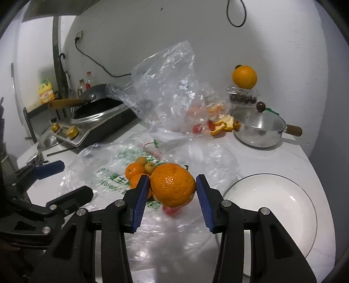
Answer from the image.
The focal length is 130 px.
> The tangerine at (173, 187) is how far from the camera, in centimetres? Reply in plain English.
The range from the camera to the tangerine at (173, 187) is 10.3 cm.
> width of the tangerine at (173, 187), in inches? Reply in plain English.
The physical width of the tangerine at (173, 187) comes out to 1.5 in.
